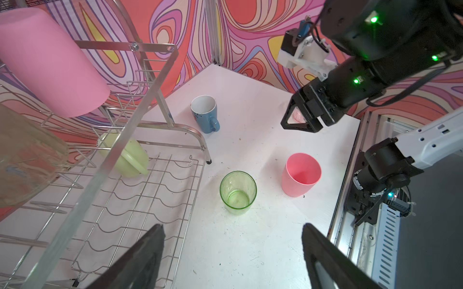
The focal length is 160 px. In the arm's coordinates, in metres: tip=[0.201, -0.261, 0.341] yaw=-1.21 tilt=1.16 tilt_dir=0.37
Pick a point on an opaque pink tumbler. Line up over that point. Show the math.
Opaque pink tumbler: at (41, 53)
Where the gripper would land: (234, 273)
Offset right in the picture ~ -0.210 m
Offset up in the picture ~ 0.167 m
Picture right, in the arm's axes = (cos(yaw), sin(yaw)) = (cos(-1.21), sin(-1.21)) = (0.353, -0.936)
Picture up, in the arm's axes = (-sin(yaw), cos(yaw)) = (0.936, 0.353)
Move = offset right * picture right + offset up * picture up = -0.210 * (0.353, -0.936) + 0.167 * (0.936, 0.353) = (0.082, 0.256) m
Goal = tip + move = (0.201, -0.261) + (0.082, 0.256) = (0.283, -0.005) m
Length of the move = sqrt(0.082**2 + 0.256**2) = 0.269 m
Already lined up (within 0.02 m)? 0.269 >= 0.02, so no
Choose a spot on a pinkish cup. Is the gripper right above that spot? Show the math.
Pinkish cup: at (301, 176)
Where the gripper would land: (234, 273)
Offset right in the picture ~ 0.185 m
Offset up in the picture ~ 0.194 m
Picture right, in the arm's axes = (cos(yaw), sin(yaw)) = (cos(-1.21), sin(-1.21)) = (0.353, -0.936)
Picture up, in the arm's axes = (-sin(yaw), cos(yaw)) = (0.936, 0.353)
Move = offset right * picture right + offset up * picture up = 0.185 * (0.353, -0.936) + 0.194 * (0.936, 0.353) = (0.247, -0.105) m
Goal = tip + move = (0.201, -0.261) + (0.247, -0.105) = (0.448, -0.366) m
Length of the move = sqrt(0.247**2 + (-0.105)**2) = 0.268 m
Lined up (within 0.02 m)? 0.268 >= 0.02, so no
